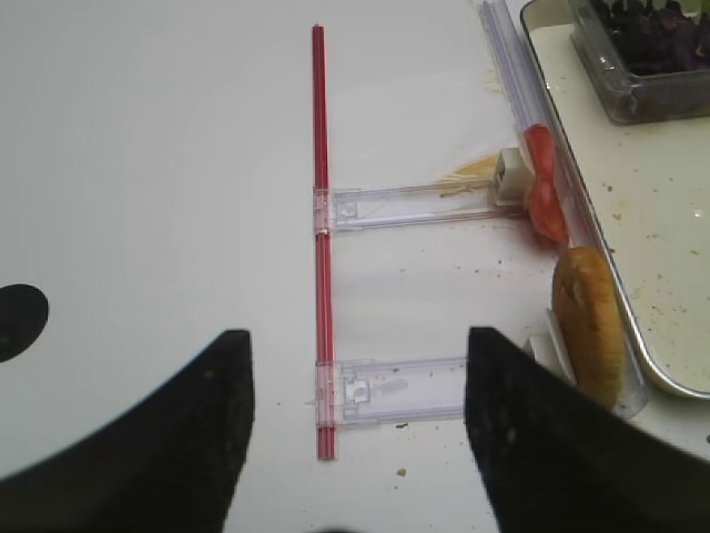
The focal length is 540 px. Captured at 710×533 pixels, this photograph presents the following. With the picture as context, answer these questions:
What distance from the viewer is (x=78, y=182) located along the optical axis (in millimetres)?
402

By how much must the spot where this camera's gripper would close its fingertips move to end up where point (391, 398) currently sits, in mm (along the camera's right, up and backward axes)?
(19, -61, -187)

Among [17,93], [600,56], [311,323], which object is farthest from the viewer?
[17,93]

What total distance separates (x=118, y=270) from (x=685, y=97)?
1.330 ft

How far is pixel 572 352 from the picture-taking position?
0.893 ft

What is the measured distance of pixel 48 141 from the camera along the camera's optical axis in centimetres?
42.5

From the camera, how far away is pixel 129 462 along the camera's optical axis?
6.7 cm

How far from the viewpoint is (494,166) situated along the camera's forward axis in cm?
38.7

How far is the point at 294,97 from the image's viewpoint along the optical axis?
0.439 metres

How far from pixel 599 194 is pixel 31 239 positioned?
1.276 ft

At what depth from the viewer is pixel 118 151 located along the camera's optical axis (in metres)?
0.415

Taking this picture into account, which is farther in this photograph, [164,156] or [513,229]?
[164,156]

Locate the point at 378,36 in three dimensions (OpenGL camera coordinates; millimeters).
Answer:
(20, 178, -473)

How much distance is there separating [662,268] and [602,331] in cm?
12.3

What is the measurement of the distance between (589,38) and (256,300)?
315mm

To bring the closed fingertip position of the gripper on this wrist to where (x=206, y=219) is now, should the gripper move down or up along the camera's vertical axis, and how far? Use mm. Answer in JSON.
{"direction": "up", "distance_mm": 43}

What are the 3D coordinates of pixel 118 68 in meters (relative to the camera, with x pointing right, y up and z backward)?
(-0.202, 0.147, -0.464)

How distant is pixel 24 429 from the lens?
31.0 cm

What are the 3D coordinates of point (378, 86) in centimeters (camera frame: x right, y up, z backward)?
(1.8, 12.6, -44.3)

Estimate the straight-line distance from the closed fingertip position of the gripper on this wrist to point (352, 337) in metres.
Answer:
0.210

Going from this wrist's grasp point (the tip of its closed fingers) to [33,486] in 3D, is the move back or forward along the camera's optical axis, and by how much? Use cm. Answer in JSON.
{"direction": "back", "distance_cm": 6.1}

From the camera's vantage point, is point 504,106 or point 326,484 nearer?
point 326,484

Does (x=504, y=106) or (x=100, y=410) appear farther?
(x=504, y=106)

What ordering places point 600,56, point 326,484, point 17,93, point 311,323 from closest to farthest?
point 326,484 → point 311,323 → point 600,56 → point 17,93

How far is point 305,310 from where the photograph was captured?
0.338 meters

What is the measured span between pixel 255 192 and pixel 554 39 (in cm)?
28.4

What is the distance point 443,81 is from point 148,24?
27.1 cm
